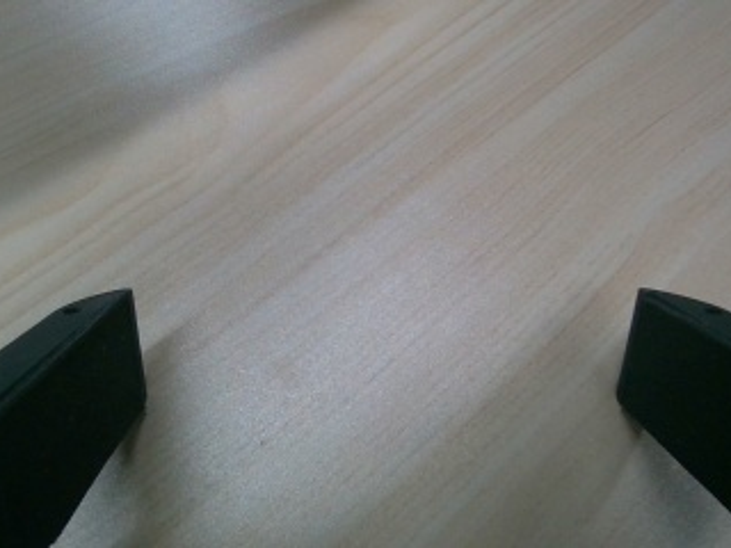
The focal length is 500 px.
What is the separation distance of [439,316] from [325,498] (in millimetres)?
55

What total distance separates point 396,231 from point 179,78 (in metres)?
0.09

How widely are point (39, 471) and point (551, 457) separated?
107mm

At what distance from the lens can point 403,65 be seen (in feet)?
0.57

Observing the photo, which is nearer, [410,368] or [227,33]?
[410,368]

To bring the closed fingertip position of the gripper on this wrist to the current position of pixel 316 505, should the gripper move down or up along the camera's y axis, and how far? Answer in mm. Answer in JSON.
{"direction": "down", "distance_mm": 46}

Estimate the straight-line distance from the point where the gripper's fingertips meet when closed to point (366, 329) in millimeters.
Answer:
22

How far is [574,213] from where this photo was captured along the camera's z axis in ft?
0.50

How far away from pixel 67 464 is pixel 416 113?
5.47 inches

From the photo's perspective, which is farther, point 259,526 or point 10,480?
point 259,526

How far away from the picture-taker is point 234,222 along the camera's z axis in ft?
0.47

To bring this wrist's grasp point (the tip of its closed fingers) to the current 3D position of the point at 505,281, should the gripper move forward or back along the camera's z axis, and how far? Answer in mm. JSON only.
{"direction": "forward", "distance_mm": 29}

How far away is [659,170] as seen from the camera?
0.16 meters

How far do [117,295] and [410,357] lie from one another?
7.5 cm

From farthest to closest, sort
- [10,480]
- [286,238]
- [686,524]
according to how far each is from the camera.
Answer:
[286,238]
[686,524]
[10,480]

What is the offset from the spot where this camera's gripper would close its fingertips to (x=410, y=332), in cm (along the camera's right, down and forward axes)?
(1.0, 0.8, 2.1)

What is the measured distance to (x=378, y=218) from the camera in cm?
15.0

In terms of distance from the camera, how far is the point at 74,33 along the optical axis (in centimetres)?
17.8

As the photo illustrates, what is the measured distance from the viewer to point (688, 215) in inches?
6.11

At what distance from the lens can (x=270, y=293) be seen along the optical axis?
0.452 ft

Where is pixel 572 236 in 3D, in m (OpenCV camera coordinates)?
(0.061, -0.011, 0.150)

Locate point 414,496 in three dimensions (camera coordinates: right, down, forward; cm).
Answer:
(1.1, 5.1, 11.5)

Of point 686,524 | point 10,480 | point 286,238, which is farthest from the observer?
point 286,238

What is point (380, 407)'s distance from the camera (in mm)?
125

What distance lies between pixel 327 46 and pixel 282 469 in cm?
14.0

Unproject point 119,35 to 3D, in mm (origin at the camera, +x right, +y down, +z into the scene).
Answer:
(-92, -89, 178)
